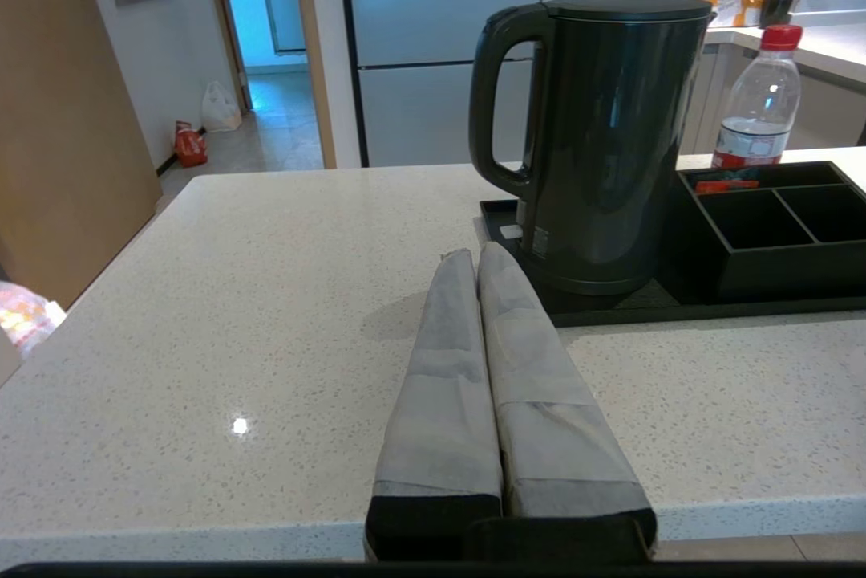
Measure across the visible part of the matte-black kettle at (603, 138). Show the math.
Actual span ≈ 18.2 cm
Edges: (470, 109), (677, 155)
Apparent span = sqrt((677 - 470)^2 + (155 - 109)^2) = 212 px
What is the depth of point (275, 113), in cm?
470.9
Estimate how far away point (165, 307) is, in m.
0.516
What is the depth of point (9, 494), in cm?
34.6
